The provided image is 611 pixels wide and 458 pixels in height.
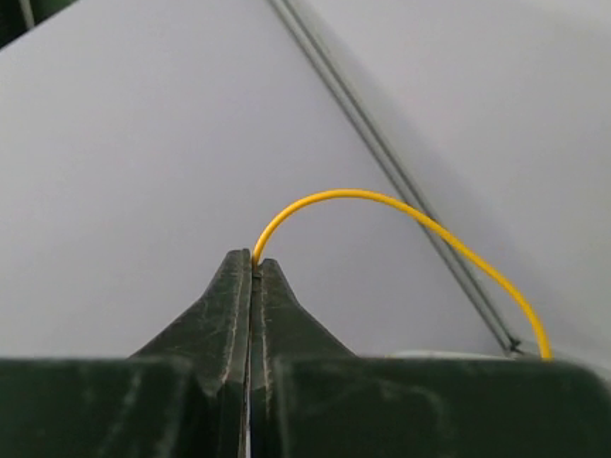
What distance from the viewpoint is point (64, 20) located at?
0.782 meters

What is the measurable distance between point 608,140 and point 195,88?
574 mm

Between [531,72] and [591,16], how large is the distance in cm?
10.4

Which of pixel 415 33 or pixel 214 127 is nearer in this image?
pixel 415 33

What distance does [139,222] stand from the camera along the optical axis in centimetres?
84.4

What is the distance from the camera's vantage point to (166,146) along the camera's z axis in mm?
852

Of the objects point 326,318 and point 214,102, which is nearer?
point 214,102

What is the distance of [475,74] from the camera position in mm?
698

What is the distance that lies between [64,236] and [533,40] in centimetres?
67.3

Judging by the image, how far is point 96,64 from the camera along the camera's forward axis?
80.3 centimetres

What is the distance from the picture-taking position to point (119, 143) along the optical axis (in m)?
0.824

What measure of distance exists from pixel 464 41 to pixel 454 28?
0.020 meters

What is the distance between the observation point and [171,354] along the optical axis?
81 mm

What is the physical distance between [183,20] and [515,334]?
32.17 inches

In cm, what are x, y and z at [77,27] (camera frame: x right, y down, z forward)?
(-34.2, -30.2, 78.9)

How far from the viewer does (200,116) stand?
870mm

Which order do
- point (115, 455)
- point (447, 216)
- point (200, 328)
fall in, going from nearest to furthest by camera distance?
point (115, 455), point (200, 328), point (447, 216)

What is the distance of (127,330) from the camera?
84.9 centimetres

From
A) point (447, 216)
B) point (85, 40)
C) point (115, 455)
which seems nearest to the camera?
point (115, 455)

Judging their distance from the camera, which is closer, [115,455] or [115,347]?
[115,455]

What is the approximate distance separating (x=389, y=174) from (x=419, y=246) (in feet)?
0.497

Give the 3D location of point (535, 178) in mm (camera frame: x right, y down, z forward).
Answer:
(298, -66, 742)

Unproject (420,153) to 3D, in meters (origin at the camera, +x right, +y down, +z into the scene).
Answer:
(0.185, -0.124, 0.909)
